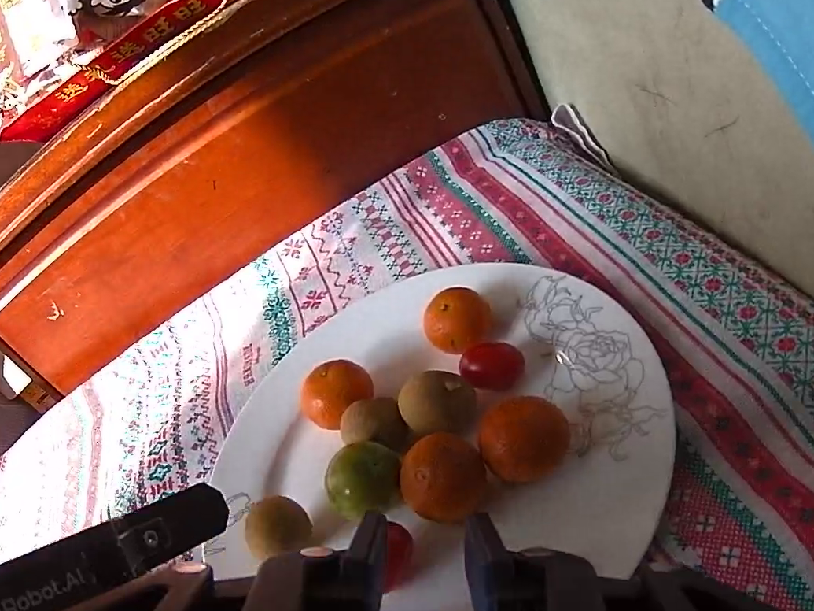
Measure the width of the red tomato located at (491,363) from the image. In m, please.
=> About 0.026 m.
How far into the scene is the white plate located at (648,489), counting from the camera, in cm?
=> About 17.6 cm.
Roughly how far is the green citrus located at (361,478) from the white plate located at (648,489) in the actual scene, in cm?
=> About 10.0 cm.
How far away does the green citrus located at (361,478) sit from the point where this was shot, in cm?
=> About 20.9 cm.
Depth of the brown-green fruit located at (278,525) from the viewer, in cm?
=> About 20.4 cm.
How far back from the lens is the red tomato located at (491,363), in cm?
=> About 23.2 cm.
